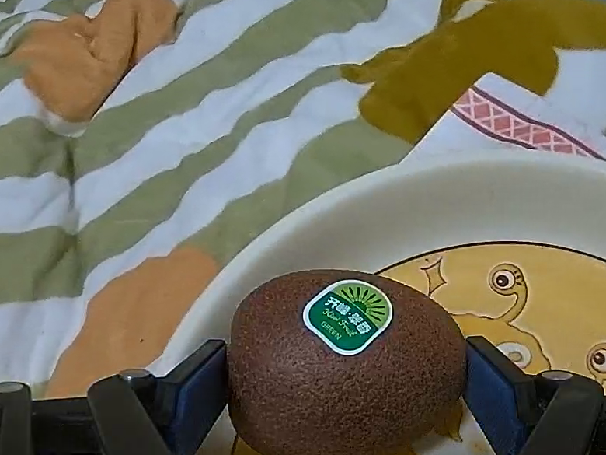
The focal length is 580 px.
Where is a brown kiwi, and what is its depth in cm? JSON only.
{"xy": [346, 368], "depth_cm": 12.5}
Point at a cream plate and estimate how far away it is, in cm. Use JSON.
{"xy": [503, 191], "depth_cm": 18.4}
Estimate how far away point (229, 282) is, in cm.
16.7
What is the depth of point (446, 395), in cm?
13.4
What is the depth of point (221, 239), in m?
0.40
